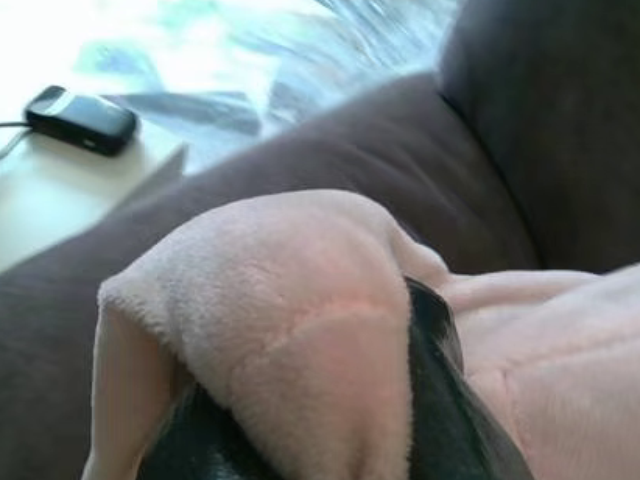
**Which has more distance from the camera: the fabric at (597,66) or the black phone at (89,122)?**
black phone

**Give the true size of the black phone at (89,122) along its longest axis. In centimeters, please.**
12.4

